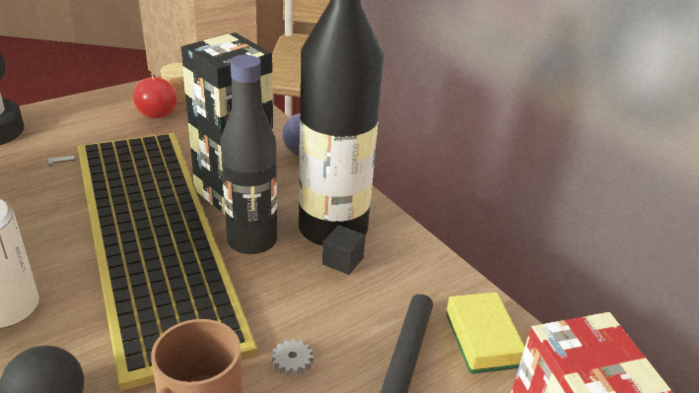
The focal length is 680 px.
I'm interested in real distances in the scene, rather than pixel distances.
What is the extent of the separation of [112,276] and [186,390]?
230mm

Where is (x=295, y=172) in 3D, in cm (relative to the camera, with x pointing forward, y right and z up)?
(95.6, -7.5, 3.3)

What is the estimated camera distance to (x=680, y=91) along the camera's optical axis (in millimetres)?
776

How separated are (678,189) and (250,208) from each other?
512 millimetres

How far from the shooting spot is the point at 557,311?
1.050 m

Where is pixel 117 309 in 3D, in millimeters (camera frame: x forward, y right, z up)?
(704, -235, -115)

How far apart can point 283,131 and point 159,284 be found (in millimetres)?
316

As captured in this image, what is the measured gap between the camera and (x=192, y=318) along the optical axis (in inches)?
27.51

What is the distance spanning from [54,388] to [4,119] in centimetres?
51.5

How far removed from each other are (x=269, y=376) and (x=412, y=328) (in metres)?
0.150

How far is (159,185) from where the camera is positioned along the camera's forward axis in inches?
34.79

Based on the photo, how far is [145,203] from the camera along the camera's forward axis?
0.857 meters

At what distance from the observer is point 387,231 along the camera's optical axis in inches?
33.84

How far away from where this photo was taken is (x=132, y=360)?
652 mm

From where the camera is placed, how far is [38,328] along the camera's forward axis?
700 mm

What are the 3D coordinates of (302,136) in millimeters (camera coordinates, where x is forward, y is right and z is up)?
(770, -53, 67)

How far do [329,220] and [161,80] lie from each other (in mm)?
397

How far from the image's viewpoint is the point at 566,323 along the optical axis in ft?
1.468
